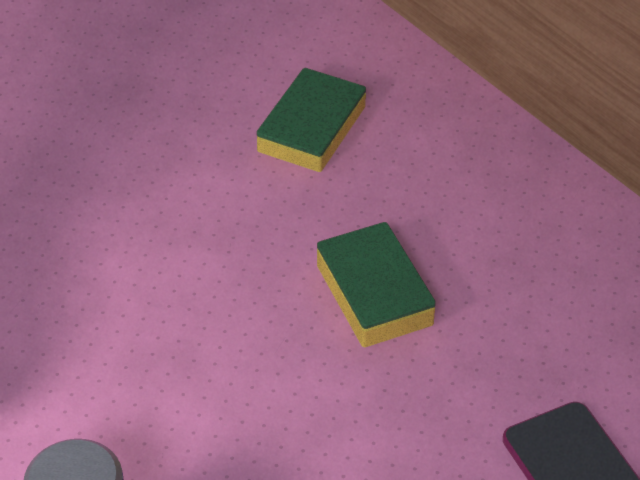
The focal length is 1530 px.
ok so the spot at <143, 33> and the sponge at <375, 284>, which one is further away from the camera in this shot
The spot at <143, 33>.
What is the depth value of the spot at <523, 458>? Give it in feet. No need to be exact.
4 feet.
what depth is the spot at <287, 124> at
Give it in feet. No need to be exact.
5 feet.
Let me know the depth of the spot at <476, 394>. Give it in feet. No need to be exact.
4 feet.
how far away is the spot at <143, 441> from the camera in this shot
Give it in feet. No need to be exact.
4 feet.
